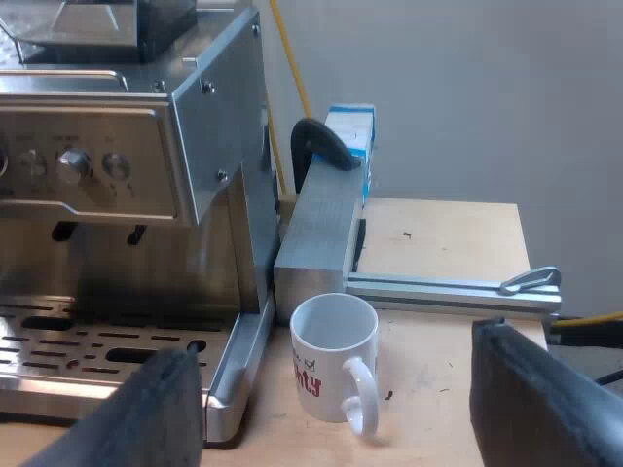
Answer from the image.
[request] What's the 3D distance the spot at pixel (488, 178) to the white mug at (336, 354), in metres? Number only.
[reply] 1.010
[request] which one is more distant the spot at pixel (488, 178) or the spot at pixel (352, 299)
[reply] spot at pixel (488, 178)
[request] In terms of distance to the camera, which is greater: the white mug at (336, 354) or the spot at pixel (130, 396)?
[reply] white mug at (336, 354)
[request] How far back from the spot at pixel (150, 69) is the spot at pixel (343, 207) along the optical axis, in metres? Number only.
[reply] 0.311
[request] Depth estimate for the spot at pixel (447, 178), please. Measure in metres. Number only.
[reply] 1.429
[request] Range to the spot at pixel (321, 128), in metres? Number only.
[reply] 0.816
